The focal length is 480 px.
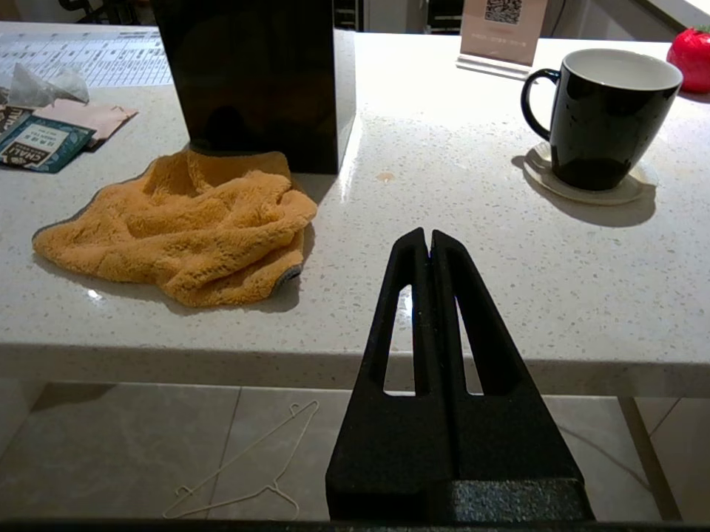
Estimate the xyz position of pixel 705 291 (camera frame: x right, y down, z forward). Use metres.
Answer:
(0.249, 0.018, 0.331)

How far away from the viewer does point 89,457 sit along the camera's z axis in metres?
1.169

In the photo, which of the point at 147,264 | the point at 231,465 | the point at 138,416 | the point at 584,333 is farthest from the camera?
the point at 138,416

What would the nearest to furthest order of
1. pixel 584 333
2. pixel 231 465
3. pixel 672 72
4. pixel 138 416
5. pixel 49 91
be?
pixel 584 333 < pixel 672 72 < pixel 49 91 < pixel 231 465 < pixel 138 416

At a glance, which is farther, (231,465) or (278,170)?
(231,465)

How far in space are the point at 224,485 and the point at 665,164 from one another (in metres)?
1.058

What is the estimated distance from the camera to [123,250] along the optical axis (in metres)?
0.338

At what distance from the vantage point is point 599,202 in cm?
41.3

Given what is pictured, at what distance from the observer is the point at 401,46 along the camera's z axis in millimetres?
712

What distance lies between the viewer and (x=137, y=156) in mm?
478

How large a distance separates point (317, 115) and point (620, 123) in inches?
9.50

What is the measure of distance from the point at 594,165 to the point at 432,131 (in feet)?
0.562

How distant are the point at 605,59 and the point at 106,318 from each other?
1.435 feet

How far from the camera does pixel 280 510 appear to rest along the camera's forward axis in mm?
1055

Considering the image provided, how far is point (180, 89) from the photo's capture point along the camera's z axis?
0.407m

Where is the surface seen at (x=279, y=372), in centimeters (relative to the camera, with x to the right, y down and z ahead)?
(-4.7, 6.7, 31.1)

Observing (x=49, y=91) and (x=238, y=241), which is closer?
(x=238, y=241)

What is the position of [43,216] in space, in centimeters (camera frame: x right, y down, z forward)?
(-24.9, -3.9, 40.9)

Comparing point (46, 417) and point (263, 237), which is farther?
point (46, 417)

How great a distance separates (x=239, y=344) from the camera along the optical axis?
0.306 meters

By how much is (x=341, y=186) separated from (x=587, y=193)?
21.8 centimetres

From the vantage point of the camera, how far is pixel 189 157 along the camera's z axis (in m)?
0.401

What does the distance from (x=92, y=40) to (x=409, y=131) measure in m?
0.517
